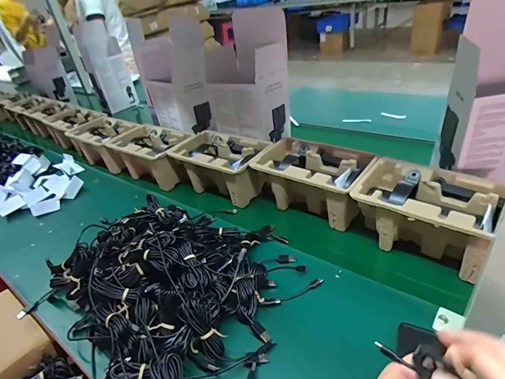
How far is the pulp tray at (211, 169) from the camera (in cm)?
78.7
